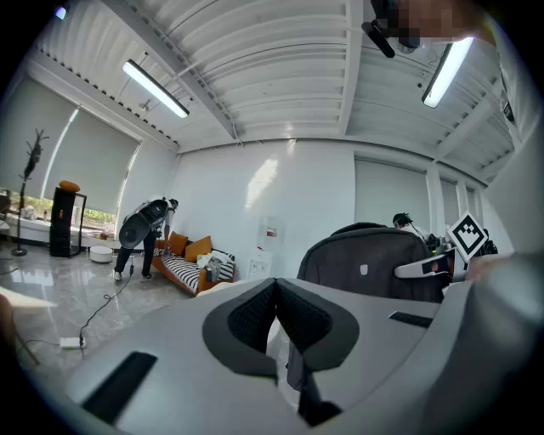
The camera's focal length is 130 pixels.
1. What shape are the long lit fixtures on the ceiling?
Long, narrow bars
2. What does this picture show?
A fisheye view from a gripper over a pale surface shows a dark backpack in a bright, white-walled room with a striped sofa and a person standing in the background.
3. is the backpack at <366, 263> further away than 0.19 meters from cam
yes
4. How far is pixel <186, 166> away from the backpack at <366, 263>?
3.63 meters
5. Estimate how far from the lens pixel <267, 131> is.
Close to 2.03 meters.
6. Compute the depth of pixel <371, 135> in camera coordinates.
Maybe 1.53 meters.
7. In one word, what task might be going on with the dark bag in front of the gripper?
Packing
